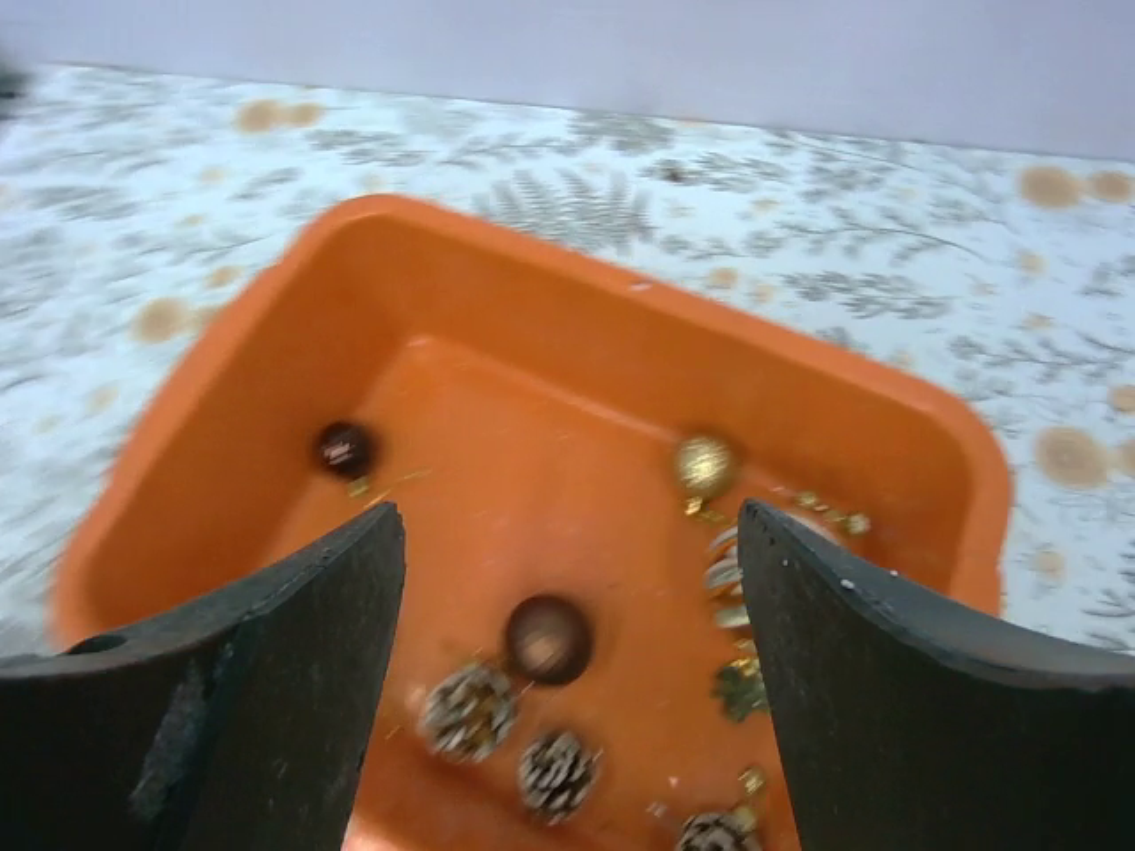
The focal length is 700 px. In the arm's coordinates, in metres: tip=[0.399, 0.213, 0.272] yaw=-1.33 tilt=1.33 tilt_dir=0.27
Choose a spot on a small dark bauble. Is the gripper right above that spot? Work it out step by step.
Small dark bauble: pixel (550, 642)
Going straight down, the gripper lands at: (629, 673)
Gap right in the image ≈ -0.036 m
Gap up in the image ≈ 0.010 m
Image right, in the arm's axes = (cos(yaw), sin(yaw)) = (cos(-1.33), sin(-1.33)) = (0.238, -0.971)
Image up, in the arm's axes = (-sin(yaw), cos(yaw)) = (0.971, 0.238)
Move = gap right · image right + gap up · image up = -0.036 · (0.238, -0.971) + 0.010 · (0.971, 0.238) = (0.001, 0.037) m
Goal = tip + move = (0.399, 0.213) + (0.001, 0.037) = (0.400, 0.250) m
Length of the move = √(0.001² + 0.037²) = 0.037 m
Lined up (within 0.02 m)? 0.037 ≥ 0.02, so no
